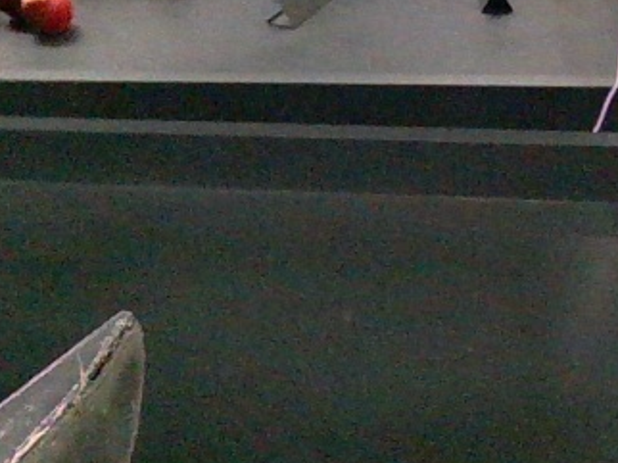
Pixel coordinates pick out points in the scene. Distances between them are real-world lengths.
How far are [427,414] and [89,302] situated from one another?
325 mm

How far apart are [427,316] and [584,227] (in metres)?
0.202

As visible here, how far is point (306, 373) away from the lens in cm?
63.4

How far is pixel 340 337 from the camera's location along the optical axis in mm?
660

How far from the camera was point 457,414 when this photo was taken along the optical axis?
1.922 feet

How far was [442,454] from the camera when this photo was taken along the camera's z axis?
56.0 centimetres

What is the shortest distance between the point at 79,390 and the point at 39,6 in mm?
1241

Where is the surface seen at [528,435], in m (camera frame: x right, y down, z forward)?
(0.164, 0.151, 0.565)

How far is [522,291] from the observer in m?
0.683

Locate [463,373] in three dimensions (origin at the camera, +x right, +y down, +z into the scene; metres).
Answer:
(0.125, 0.114, 0.617)

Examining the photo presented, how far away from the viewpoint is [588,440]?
0.554m

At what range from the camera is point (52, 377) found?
8.6 centimetres

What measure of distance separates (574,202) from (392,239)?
0.199 meters

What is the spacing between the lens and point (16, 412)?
0.275 ft

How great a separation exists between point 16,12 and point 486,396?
3.383ft

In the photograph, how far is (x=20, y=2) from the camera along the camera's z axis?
1.249 m

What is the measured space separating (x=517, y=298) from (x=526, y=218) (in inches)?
4.76

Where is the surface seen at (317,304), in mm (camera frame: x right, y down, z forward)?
(9, 64, 695)
